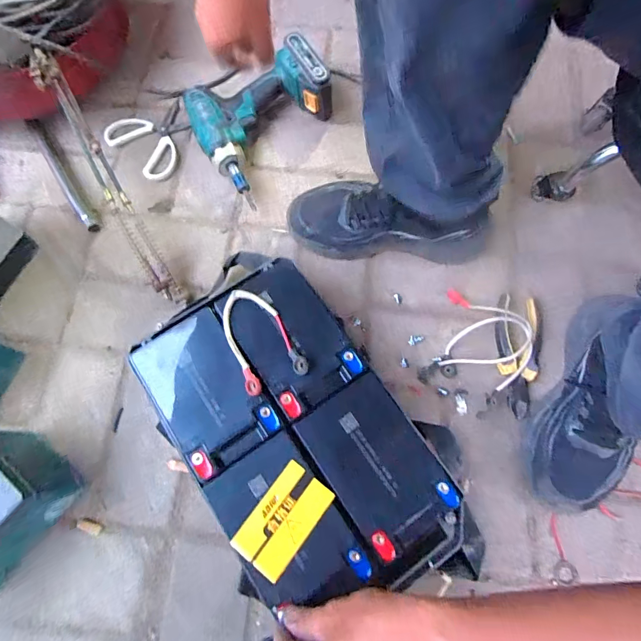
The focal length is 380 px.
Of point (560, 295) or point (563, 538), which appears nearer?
point (563, 538)

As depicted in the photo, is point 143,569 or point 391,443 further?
point 143,569

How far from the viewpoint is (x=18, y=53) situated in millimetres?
452

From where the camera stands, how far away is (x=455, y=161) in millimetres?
363

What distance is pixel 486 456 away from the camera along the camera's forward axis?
1.492ft

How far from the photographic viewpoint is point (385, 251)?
537 millimetres

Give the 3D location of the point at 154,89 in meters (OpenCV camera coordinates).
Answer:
(-0.262, -0.365, 0.603)

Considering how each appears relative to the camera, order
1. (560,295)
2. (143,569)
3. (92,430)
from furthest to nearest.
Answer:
(560,295), (92,430), (143,569)

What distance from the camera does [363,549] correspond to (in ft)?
1.14

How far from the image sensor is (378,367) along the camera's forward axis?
48.4cm

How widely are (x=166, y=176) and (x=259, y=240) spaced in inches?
6.98

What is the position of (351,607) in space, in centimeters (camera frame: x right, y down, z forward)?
(2.3, 21.1, 28.1)

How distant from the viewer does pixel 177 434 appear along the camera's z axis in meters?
0.37

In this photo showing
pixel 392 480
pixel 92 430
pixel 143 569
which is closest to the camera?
pixel 392 480

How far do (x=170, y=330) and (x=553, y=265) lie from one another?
502mm

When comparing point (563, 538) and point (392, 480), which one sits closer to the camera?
point (392, 480)

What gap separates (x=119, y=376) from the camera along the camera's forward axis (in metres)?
0.48

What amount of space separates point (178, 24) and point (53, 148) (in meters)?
0.31

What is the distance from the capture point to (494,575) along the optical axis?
0.43 metres

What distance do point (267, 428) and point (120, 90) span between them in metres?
0.59

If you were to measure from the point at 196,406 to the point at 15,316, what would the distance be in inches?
12.80

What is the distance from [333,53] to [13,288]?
0.62 m

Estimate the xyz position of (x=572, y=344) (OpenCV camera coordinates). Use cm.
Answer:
(32.0, 3.1, 48.4)
